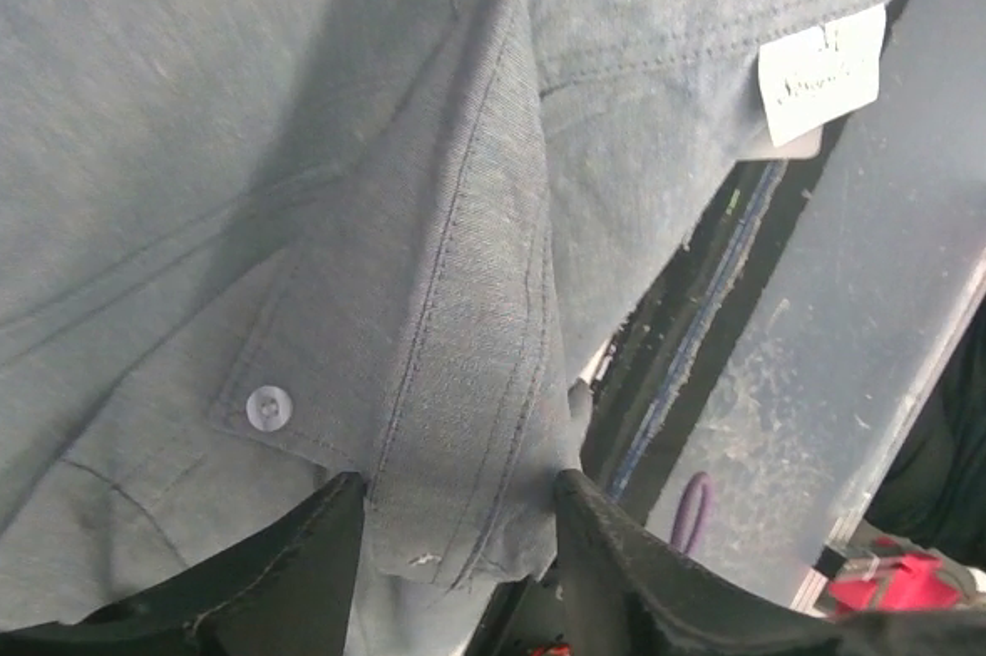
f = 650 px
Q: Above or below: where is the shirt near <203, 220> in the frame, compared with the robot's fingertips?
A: above
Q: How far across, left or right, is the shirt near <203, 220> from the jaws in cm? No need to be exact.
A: left 6
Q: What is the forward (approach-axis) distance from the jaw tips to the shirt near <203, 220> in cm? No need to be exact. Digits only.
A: 5
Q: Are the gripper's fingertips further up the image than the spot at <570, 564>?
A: yes
